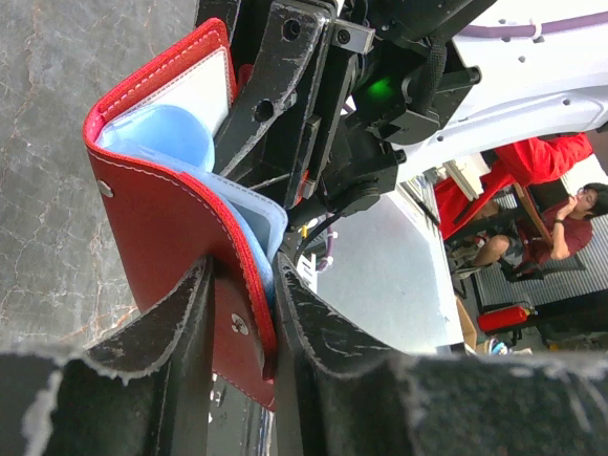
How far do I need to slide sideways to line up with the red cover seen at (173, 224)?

Left by 2.0 centimetres.

